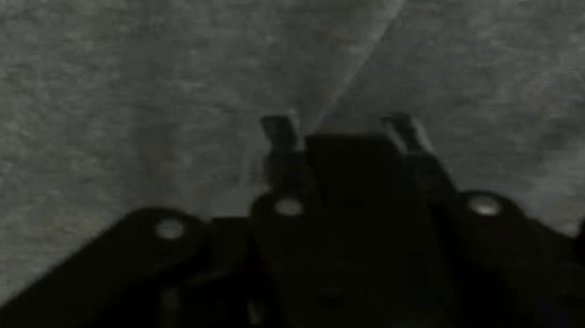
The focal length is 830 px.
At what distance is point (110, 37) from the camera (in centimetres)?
19.9

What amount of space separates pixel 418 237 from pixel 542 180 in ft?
0.36

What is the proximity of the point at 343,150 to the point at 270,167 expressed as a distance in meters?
0.01

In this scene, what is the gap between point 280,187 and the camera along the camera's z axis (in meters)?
0.14

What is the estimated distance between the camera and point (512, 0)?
0.665ft

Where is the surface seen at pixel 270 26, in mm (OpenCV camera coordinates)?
(-5, -34, 201)

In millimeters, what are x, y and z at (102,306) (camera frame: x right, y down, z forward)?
(-23, 17, 102)

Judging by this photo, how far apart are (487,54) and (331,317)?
12.9 cm

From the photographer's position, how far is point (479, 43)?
20.8 cm

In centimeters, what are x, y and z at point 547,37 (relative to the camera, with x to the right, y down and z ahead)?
(6.1, -3.1, 20.8)

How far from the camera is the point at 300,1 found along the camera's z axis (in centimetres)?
19.8

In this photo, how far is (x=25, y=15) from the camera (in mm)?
195

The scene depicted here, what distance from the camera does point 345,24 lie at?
202mm

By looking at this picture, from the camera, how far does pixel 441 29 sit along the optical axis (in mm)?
205

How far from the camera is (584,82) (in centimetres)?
21.5

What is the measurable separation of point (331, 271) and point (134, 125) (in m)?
0.12

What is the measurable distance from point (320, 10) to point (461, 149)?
0.179ft
